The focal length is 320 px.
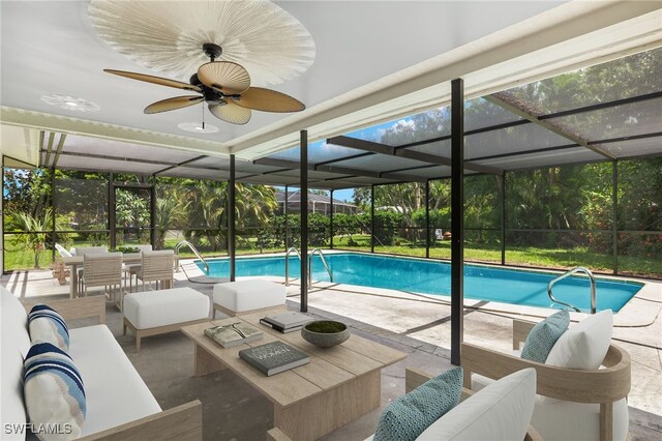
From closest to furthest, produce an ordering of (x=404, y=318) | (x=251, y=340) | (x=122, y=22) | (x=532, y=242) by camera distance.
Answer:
(x=122, y=22) → (x=251, y=340) → (x=404, y=318) → (x=532, y=242)

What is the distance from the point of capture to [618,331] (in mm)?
3727

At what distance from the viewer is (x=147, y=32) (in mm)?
2010

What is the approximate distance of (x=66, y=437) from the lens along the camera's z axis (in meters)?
1.17

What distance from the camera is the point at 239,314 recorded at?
3.71m

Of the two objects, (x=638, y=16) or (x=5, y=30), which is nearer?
(x=638, y=16)

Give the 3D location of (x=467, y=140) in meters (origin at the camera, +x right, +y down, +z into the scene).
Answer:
(2.48, -1.46, 5.93)

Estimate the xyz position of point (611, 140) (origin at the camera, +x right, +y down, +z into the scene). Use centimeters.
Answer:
(482, -137, 557)

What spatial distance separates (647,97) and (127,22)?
488cm

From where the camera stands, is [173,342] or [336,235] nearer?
[173,342]

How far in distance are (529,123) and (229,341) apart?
4.78 metres

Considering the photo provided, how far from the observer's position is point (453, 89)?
9.55ft

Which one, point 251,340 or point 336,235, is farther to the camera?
point 336,235

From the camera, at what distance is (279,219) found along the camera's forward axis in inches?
567

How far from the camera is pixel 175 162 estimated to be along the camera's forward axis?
25.8 feet

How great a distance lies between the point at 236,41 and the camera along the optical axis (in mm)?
2188

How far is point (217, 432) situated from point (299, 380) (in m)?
0.66

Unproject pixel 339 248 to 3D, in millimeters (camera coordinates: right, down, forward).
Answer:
(393, 1272, 14531)

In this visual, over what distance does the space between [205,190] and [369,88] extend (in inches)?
426

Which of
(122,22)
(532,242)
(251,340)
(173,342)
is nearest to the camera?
(122,22)

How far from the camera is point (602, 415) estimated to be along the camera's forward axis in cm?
147

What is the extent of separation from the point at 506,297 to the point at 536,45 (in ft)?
19.1

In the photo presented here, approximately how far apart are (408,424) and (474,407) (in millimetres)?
183
